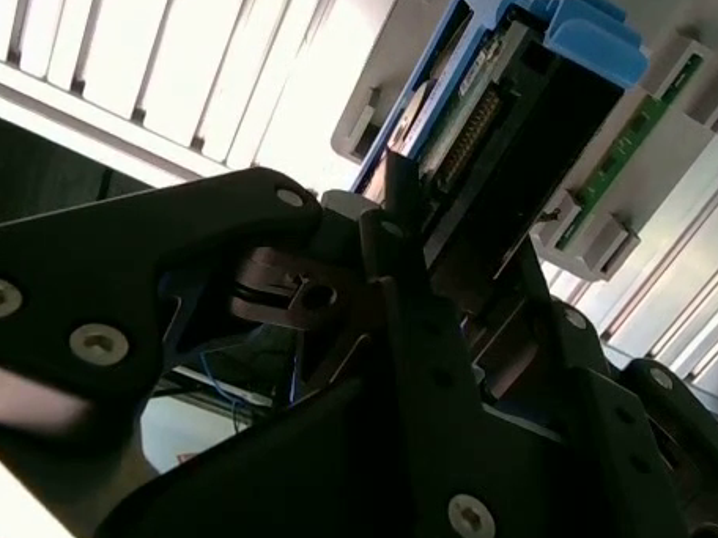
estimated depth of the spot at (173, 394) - 138 cm
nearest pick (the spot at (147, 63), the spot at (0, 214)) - The spot at (147, 63)
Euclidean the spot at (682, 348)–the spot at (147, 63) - 41 cm
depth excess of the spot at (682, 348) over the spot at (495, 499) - 37 cm
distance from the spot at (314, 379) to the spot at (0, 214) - 146 cm
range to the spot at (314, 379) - 11 cm
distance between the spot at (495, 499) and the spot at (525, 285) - 7 cm
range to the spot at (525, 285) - 13 cm
